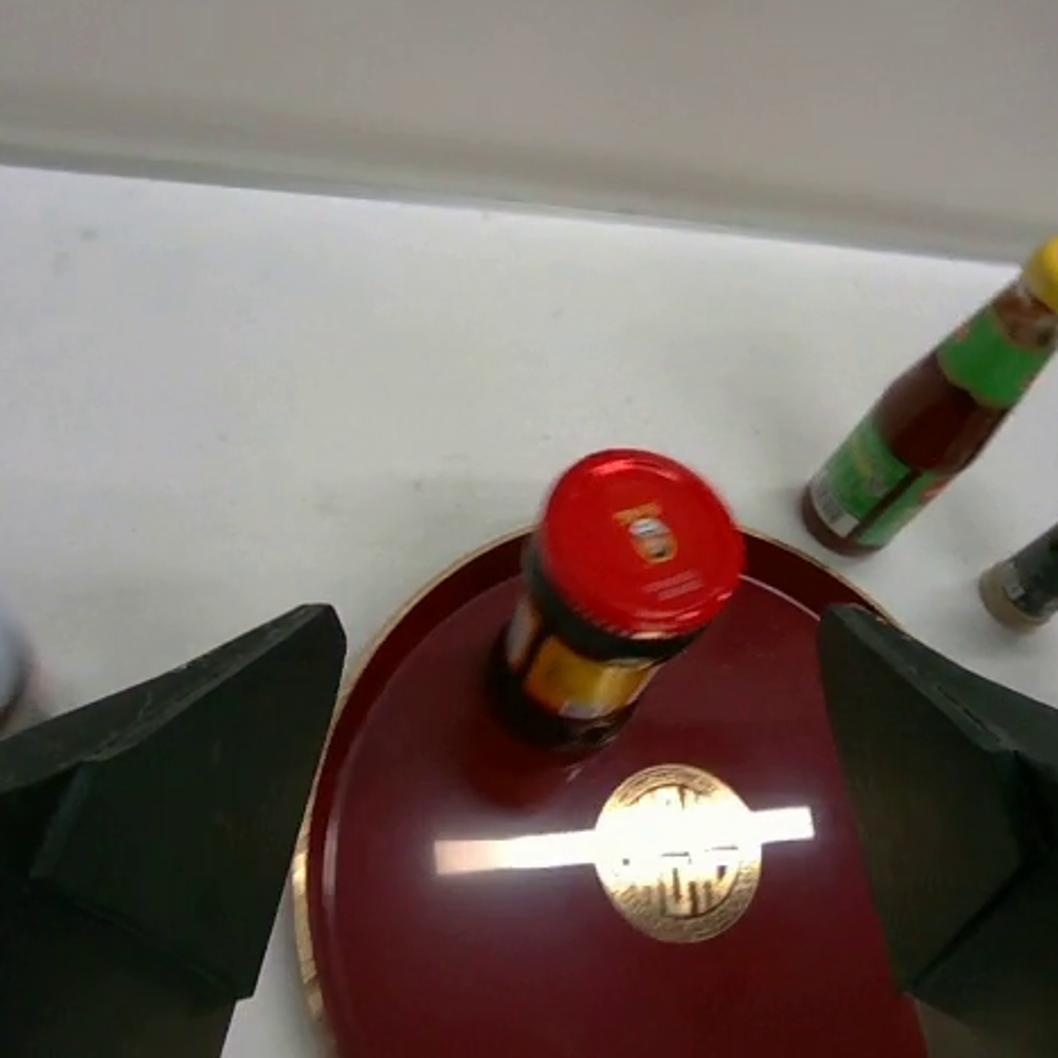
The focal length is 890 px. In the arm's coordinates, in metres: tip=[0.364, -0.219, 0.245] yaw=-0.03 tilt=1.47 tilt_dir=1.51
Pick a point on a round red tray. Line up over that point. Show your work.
Round red tray: pixel (431, 934)
Spot straight below the gripper: (425, 893)
Error right in the image ≈ 0.003 m
Error up in the image ≈ -0.015 m
Image right, in the arm's axes = (cos(yaw), sin(yaw)) = (cos(-0.03), sin(-0.03)) = (1.000, -0.030)
Image up, in the arm's axes = (-sin(yaw), cos(yaw)) = (0.030, 1.000)
Move = error right · image right + error up · image up = 0.003 · (1.000, -0.030) + (-0.015) · (0.030, 1.000) = (0.003, -0.015) m
Goal = tip + move = (0.364, -0.219) + (0.003, -0.015) = (0.367, -0.234) m
Distance to move = √(0.003² + (-0.015)²) = 0.015 m
Lined up already (within 0.02 m)? 0.015 < 0.02, so yes
